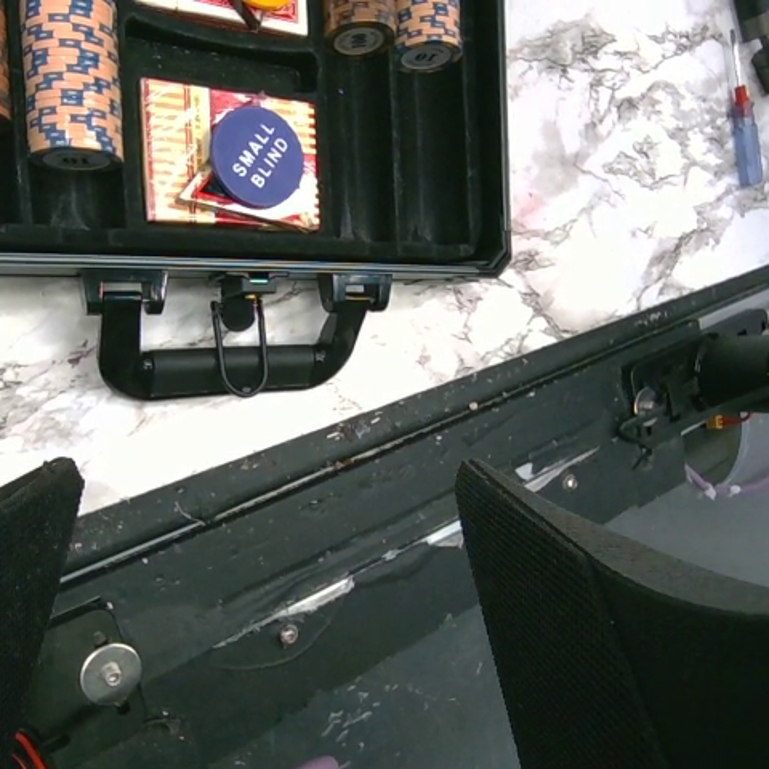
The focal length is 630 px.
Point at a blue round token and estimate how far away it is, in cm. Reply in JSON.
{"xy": [255, 148], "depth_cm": 29.6}
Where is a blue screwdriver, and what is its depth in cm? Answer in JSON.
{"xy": [744, 124], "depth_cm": 54.3}
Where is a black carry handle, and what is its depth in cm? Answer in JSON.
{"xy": [156, 375], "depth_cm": 30.0}
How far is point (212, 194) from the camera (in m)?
0.294
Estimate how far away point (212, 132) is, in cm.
29.6
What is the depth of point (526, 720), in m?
0.108
